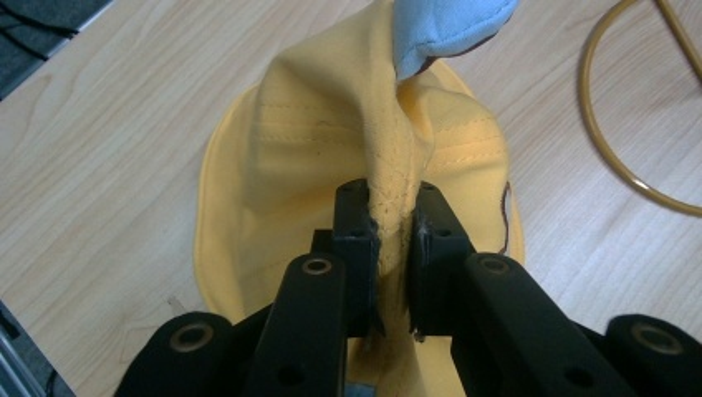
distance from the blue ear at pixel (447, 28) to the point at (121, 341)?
25.5 cm
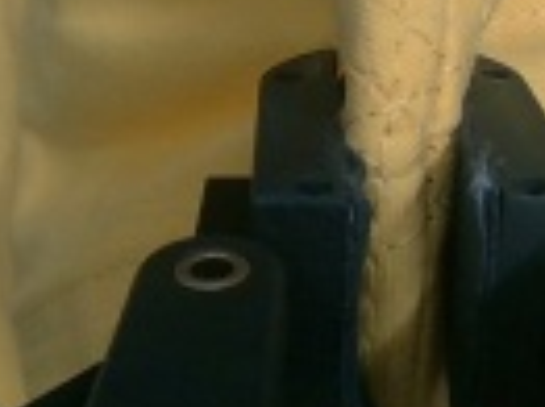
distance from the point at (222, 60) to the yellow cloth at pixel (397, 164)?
5.7 cm
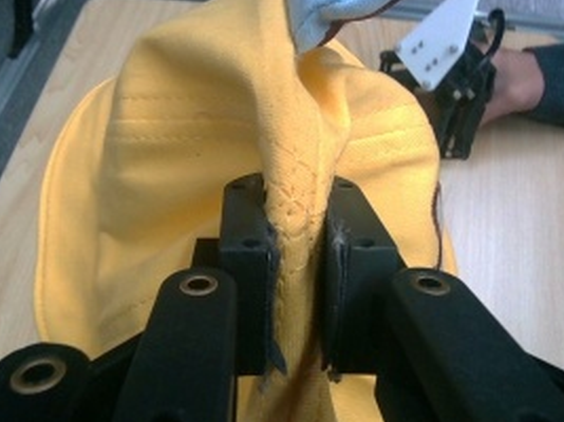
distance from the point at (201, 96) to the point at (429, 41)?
32.2 cm
